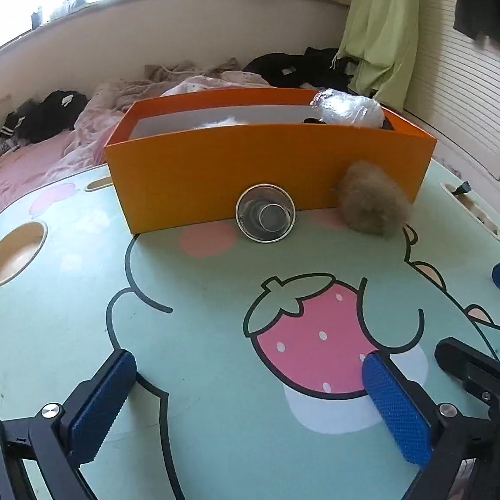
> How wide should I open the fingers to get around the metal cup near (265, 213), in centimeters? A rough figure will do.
4
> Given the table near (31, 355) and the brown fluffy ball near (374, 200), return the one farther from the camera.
brown fluffy ball
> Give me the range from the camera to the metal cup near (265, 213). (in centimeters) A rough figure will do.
17
